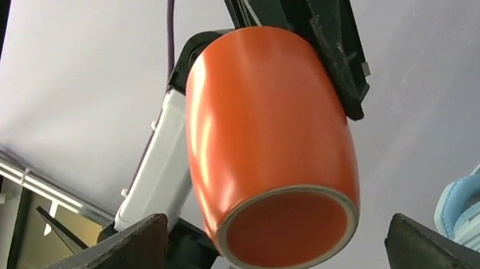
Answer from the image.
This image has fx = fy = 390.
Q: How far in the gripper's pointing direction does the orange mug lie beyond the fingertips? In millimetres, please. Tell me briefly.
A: About 9 millimeters along the axis.
